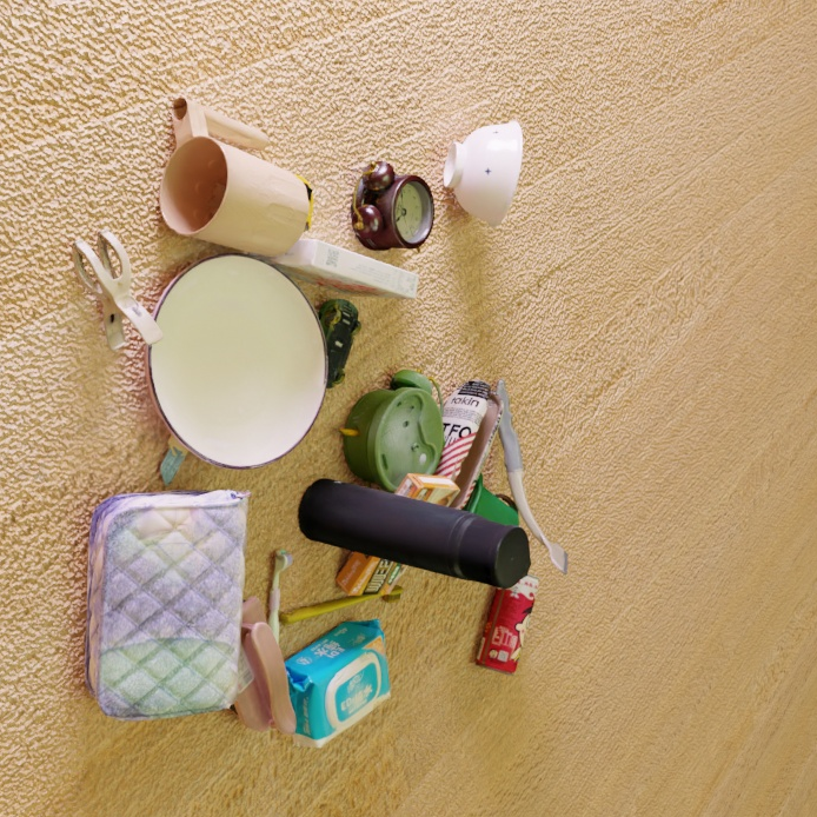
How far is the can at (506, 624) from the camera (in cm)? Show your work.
Opposite edges: (523, 577), (498, 671)
Physical size across the line of sight ≈ 12.8 cm
Size in pixels = √((523 − 498)² + (671 − 577)²) = 97 px
Focal length ≈ 1080 px
Depth = focal length × physical size / size in pixels = 1080 × 12.8 / 97 = 142.5 cm
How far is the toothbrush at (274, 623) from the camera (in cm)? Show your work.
Opposite edges: (289, 552), (284, 701)
Physical size across the line of sight ≈ 15.1 cm
Size in pixels = √((289 − 284)² + (701 − 552)²) = 149 px
Depth = focal length × physical size / size in pixels = 1080 × 15.1 / 149 = 109.4 cm
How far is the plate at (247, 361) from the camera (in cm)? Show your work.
Opposite edges: (236, 254), (236, 469)
Physical size across the line of sight ≈ 19.3 cm
Size in pixels = 469 − 254 = 215 px
Depth = focal length × physical size / size in pixels = 1080 × 19.3 / 215 = 96.9 cm
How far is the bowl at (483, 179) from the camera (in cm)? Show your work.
Opposite edges: (491, 125), (491, 226)
Physical size across the line of sight ≈ 11.3 cm
Size in pixels = 226 − 125 = 101 px
Depth = focal length × physical size / size in pixels = 1080 × 11.3 / 101 = 120.8 cm
